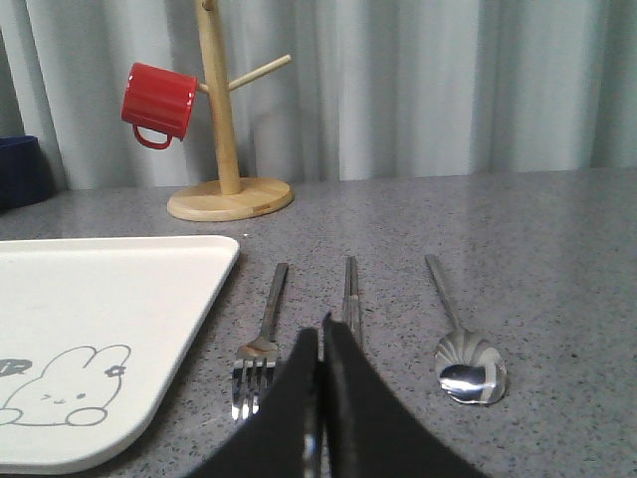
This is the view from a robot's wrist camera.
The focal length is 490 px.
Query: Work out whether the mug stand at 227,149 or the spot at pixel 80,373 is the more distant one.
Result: In this photo, of the mug stand at 227,149 and the spot at pixel 80,373, the more distant one is the mug stand at 227,149.
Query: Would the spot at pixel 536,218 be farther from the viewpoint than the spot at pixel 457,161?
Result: Nope
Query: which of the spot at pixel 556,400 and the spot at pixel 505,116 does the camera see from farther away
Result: Measured from the camera, the farther of the spot at pixel 556,400 and the spot at pixel 505,116 is the spot at pixel 505,116.
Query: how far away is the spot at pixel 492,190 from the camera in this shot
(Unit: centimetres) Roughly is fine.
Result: The picture puts the spot at pixel 492,190 at a depth of 59 cm.
